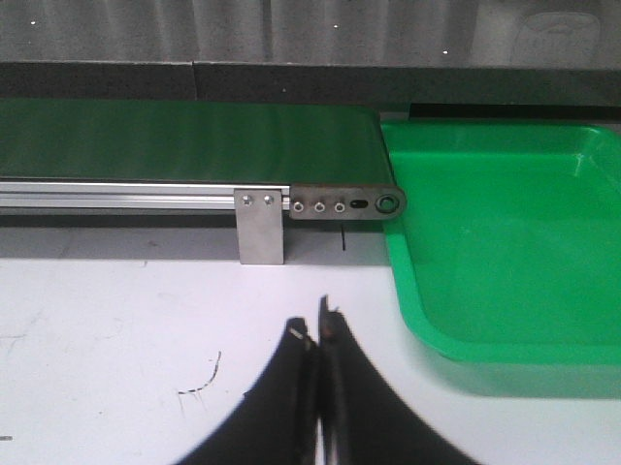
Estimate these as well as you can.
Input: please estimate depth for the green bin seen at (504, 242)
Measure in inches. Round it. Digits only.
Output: 15
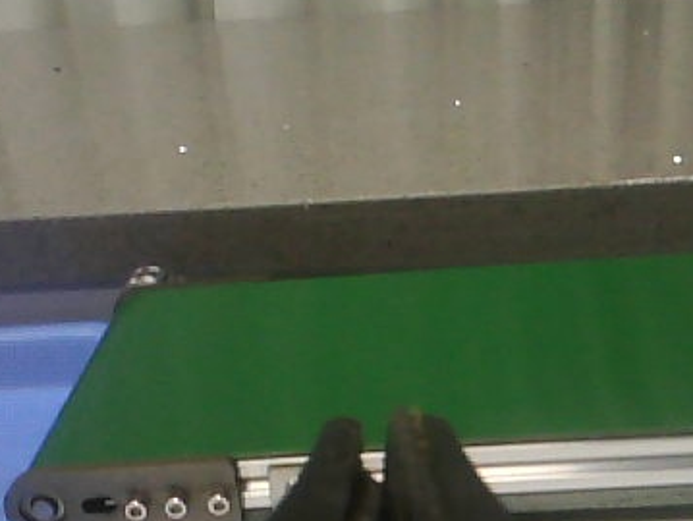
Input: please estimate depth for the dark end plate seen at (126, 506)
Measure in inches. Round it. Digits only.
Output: 13
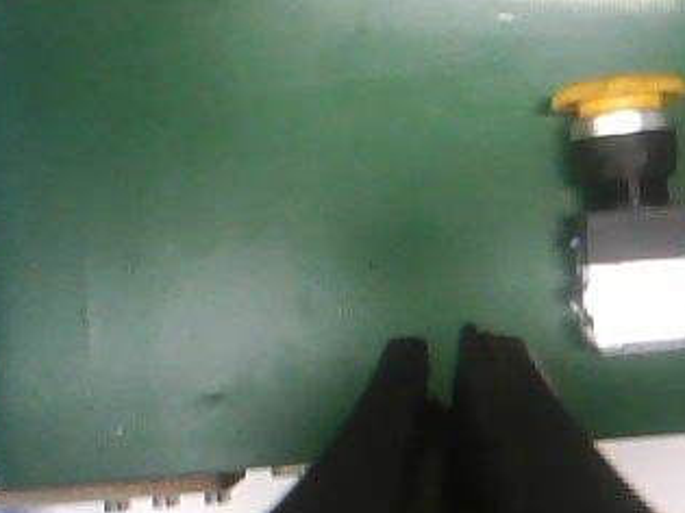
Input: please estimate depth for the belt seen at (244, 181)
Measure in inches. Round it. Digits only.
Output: 12
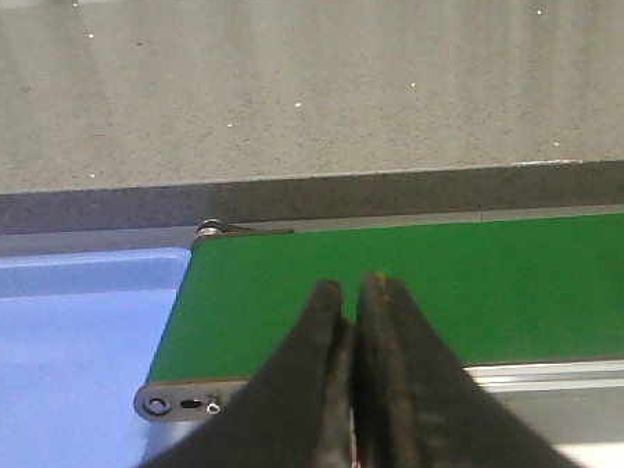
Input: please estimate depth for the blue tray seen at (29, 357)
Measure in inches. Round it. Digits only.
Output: 22
